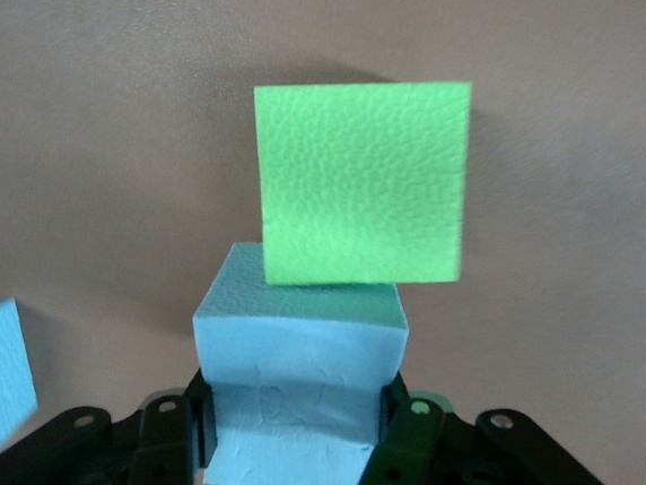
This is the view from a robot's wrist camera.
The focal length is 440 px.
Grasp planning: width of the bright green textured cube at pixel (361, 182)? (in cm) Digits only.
5.9
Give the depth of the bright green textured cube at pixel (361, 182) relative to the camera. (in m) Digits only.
0.127
